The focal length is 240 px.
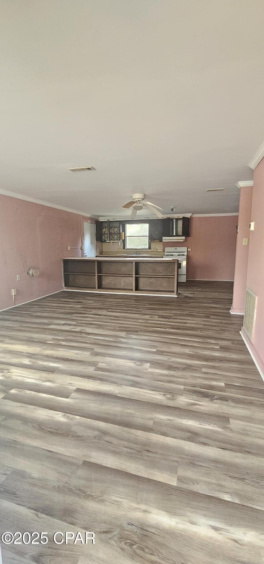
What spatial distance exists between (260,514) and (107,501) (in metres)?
0.76

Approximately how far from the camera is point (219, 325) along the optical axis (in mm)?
3879

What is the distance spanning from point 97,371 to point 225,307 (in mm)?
3369

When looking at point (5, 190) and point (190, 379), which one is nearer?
point (190, 379)

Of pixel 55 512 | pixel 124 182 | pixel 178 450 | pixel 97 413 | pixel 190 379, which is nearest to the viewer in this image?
pixel 55 512

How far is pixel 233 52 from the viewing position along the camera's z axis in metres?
1.36

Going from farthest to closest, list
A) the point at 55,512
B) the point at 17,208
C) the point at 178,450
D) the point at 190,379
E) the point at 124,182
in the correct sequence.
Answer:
the point at 17,208, the point at 124,182, the point at 190,379, the point at 178,450, the point at 55,512

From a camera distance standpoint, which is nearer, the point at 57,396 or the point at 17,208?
the point at 57,396

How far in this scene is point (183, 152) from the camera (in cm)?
282

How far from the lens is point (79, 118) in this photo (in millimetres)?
2059

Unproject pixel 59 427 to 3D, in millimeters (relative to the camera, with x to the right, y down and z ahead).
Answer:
(-525, 1054, 1722)

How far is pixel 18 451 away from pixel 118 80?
250 cm

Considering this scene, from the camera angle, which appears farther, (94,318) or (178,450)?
(94,318)

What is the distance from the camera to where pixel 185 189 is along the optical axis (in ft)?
15.4

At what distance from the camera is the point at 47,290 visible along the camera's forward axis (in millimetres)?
6203

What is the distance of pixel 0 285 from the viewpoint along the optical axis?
15.6 feet

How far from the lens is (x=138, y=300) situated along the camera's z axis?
5562 mm

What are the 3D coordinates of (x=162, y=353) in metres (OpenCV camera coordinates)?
(0.37, 0.86, 2.88)

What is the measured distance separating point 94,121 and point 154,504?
2.75 metres

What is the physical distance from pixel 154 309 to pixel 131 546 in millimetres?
3807

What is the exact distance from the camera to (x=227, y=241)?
8.02 meters

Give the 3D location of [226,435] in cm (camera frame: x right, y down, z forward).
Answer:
(65, 106, 165)

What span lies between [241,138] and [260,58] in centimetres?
110
